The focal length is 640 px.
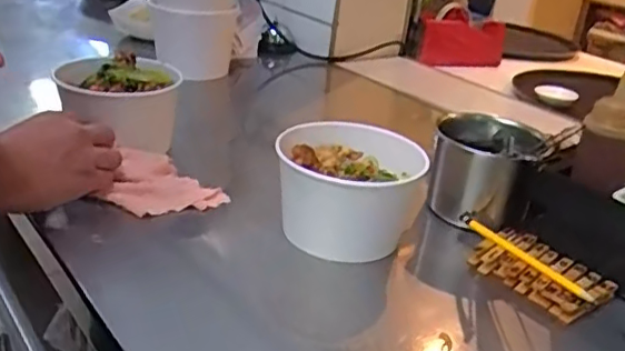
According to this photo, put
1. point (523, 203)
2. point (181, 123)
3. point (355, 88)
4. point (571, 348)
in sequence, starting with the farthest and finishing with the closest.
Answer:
point (355, 88) > point (181, 123) > point (523, 203) > point (571, 348)

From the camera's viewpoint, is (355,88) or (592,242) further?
(355,88)

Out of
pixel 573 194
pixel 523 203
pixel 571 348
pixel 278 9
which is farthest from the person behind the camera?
pixel 278 9

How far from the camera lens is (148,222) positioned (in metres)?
0.607

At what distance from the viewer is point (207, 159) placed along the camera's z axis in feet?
2.716

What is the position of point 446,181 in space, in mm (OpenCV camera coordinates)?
(135, 6, 643)

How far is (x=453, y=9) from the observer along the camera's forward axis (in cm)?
123.8

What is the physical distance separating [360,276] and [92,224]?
0.255 metres

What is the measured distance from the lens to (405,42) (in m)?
1.206

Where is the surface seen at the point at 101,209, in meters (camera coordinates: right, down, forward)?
(-0.198, 0.032, 0.598)

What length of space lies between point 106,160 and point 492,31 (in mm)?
912

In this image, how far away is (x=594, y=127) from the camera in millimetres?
544

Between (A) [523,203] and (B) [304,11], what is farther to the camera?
(B) [304,11]

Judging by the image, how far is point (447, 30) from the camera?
48.66 inches

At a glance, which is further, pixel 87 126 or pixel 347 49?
pixel 347 49

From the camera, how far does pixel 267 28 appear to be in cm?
110.8

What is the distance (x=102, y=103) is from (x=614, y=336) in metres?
0.536

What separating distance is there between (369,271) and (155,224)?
21.0 cm

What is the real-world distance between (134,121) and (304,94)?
50.2 centimetres

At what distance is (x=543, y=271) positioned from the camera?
0.548 m

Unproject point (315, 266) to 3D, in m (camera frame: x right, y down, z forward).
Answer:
(0.003, 0.086, 0.604)

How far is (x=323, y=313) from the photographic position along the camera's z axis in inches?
24.18

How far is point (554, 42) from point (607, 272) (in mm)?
1049
